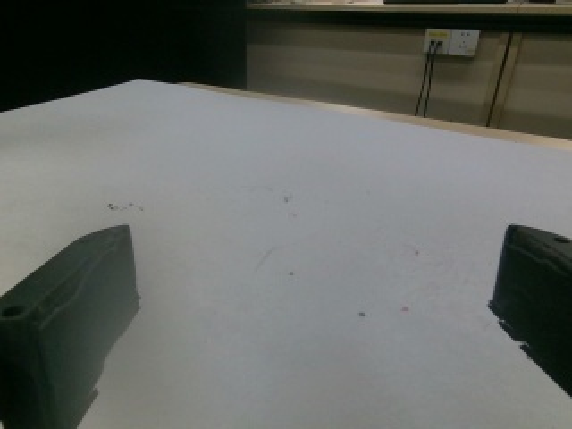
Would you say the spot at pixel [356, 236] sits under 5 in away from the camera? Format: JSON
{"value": false}
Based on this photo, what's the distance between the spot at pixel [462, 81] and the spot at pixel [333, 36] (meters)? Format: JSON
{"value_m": 0.504}
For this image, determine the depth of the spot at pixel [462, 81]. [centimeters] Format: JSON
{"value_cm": 137.1}
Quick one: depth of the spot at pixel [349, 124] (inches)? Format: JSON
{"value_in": 17.4}
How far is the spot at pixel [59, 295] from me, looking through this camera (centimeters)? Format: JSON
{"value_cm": 6.3}
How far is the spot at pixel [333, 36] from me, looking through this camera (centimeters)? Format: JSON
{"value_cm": 150.0}
